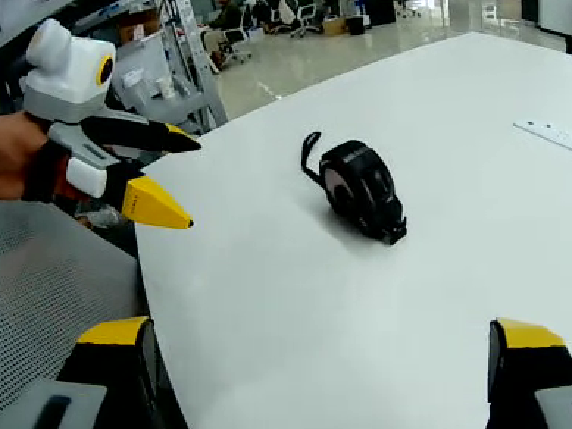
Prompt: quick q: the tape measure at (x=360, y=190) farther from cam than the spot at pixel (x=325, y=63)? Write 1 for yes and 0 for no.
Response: 0

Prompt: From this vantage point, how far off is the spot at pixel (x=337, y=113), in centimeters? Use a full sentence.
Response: The estimated depth of the spot at pixel (x=337, y=113) from the camera is 54.8 cm.

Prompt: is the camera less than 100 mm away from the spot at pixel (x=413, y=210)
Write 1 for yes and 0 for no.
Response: 0

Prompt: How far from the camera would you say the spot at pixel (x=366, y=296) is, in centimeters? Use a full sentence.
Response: The distance from the camera to the spot at pixel (x=366, y=296) is 26.9 cm.

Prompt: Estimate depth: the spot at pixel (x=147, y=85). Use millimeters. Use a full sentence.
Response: The spot at pixel (x=147, y=85) lies at roughly 1100 mm from the camera.

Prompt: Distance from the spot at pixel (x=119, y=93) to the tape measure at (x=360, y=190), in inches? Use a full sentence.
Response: Measured in 3D, the distance from the tape measure at (x=360, y=190) to the spot at pixel (x=119, y=93) is 44.6 in.

